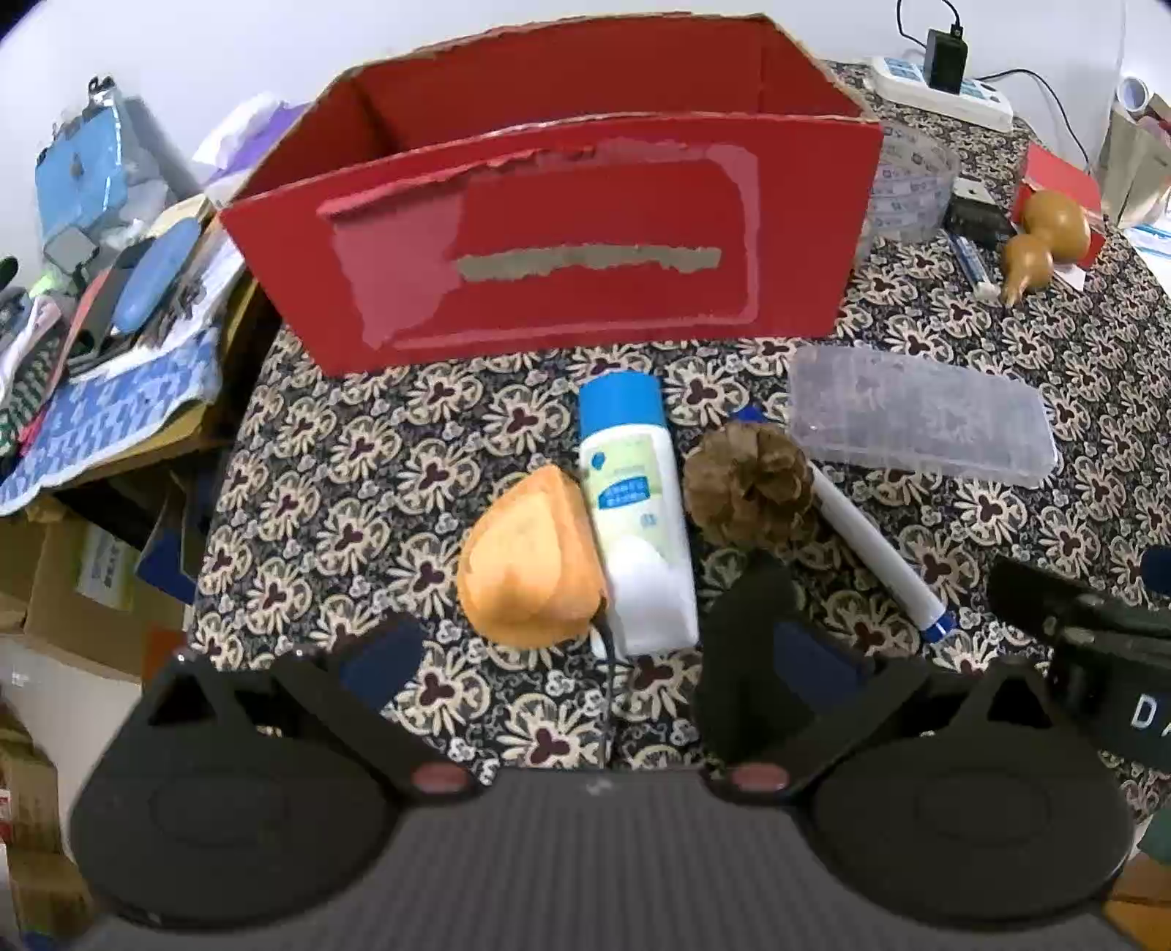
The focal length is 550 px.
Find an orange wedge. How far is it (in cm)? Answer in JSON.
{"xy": [532, 559], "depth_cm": 19.4}
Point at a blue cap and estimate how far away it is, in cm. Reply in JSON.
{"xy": [622, 404], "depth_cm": 23.1}
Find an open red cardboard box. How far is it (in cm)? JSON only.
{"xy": [555, 241], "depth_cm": 21.4}
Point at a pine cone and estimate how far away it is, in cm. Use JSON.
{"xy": [752, 487], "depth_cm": 19.3}
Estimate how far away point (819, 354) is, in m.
0.25
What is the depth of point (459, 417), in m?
0.27
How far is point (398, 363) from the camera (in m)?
0.28
